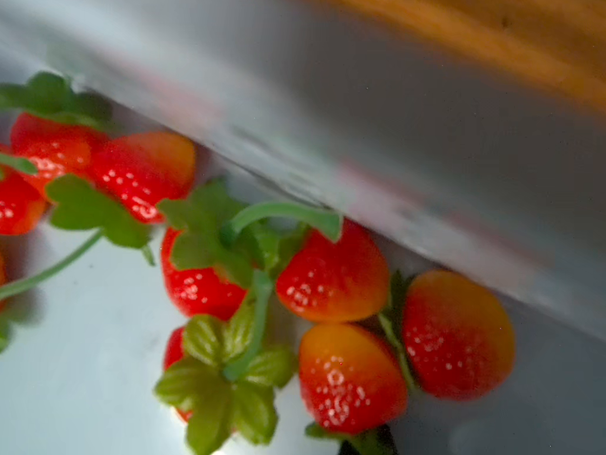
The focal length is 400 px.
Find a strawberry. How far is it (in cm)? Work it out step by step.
Position in the image: (334, 277)
Edge pixels: (310, 321), (369, 236)
Apparent size = √((369 - 310)² + (321 - 236)²) = 103 px
Real size ≈ 2.2 cm
Distance from the camera = focal length · real size / apparent size = 400 · 2.2 / 103 = 8.5 cm
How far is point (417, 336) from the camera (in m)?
0.085
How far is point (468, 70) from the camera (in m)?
0.096
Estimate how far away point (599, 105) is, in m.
0.092
